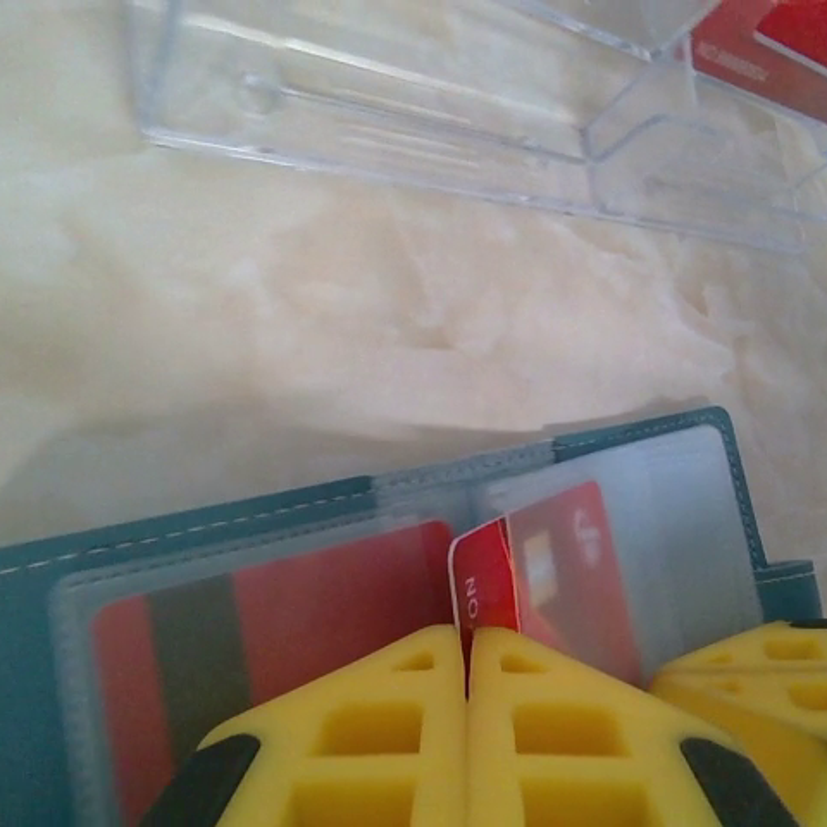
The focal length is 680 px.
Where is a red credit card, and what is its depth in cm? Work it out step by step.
Location: (192, 653)
Edge pixels: (105, 725), (415, 525)
Size in the image = √((415 − 105)² + (725 − 525)²) = 369 px
Real size ≈ 5.0 cm
Distance = focal length × real size / size in the image = 680 × 5.0 / 369 = 9.2 cm
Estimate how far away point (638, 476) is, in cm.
14.0
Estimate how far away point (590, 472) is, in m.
0.133
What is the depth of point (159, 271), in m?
0.099
